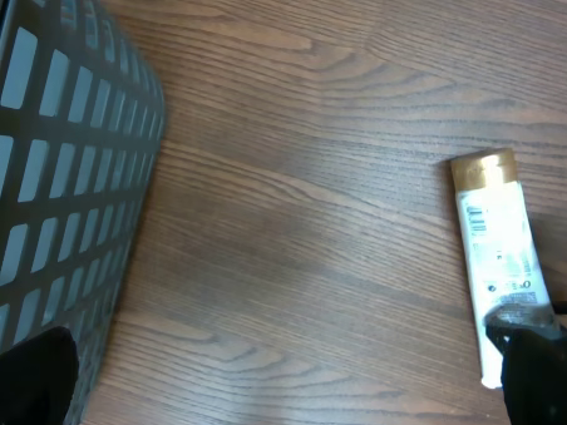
I want to know how far the gold cap seen at 483,168 is from the grey plastic grid-walled basket seen at 59,144. Give it in metres. Number only.
=> 0.29
Do you know how wide the gold cap seen at 483,168 is, in metres? Number only.
=> 0.03
